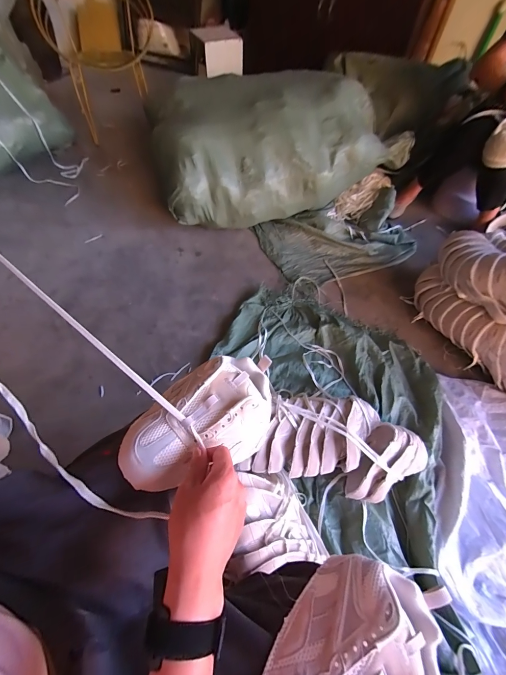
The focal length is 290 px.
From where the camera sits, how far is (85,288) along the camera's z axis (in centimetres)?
105.2

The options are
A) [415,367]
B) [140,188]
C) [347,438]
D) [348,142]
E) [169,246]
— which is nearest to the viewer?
[347,438]

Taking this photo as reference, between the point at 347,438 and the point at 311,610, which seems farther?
the point at 347,438

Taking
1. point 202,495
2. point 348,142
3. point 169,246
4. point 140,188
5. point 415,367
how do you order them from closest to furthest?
point 202,495 → point 415,367 → point 348,142 → point 169,246 → point 140,188

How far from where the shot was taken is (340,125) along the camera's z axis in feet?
3.16

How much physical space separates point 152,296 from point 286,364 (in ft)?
1.77

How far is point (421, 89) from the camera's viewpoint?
1.20 m

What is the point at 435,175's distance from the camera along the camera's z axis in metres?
1.16

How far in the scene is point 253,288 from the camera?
1.04 m

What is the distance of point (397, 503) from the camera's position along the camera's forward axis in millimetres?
747

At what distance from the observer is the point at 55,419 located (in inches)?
31.91

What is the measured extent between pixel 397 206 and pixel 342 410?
1.03 metres

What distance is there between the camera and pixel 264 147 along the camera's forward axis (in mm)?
988

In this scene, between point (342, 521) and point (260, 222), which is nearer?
point (342, 521)

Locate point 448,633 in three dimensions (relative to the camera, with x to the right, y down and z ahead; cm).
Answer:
(40.4, 61.1, 59.2)

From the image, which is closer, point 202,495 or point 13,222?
point 202,495

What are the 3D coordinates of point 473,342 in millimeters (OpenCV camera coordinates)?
(677, 15, 881)

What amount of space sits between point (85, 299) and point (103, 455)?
2.720 ft

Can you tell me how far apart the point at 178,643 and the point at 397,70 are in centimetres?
180.3

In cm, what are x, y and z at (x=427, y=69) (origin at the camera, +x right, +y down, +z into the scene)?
(71.5, -110.0, 117.4)

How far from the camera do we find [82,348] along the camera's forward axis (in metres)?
0.93

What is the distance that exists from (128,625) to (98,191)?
1.50m

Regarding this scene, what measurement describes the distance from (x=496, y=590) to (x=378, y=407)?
0.46m
